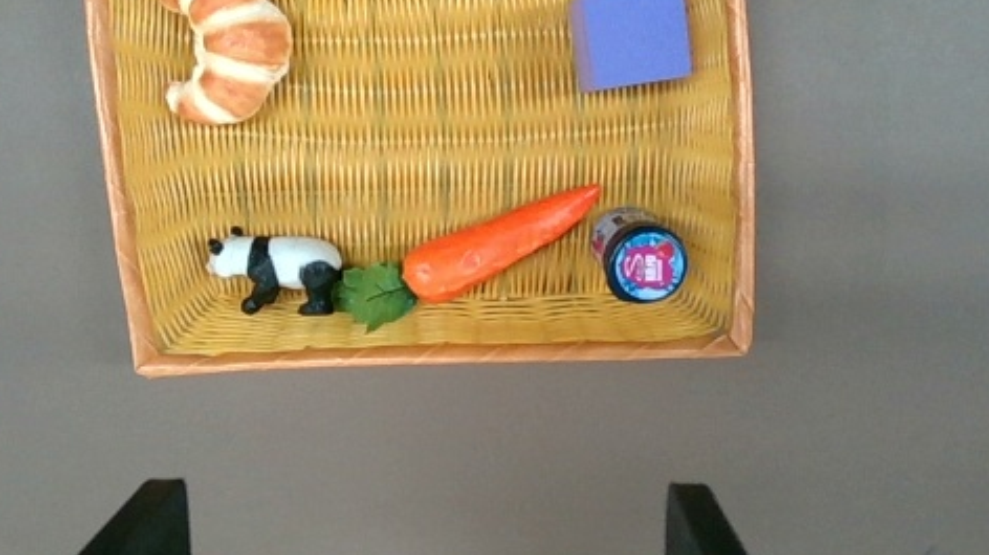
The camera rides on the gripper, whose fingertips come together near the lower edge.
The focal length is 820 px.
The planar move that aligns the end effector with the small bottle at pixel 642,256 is 0.11m right and 0.02m up.
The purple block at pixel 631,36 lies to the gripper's right.
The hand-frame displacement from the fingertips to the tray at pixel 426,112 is 0.03m left, 0.10m up and 0.40m forward.
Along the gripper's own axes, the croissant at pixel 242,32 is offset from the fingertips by 0.14m left, 0.15m up and 0.35m forward.
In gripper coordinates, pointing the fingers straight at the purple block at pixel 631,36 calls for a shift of 0.10m right and 0.15m up.
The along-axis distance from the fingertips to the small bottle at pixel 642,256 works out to 0.32m.
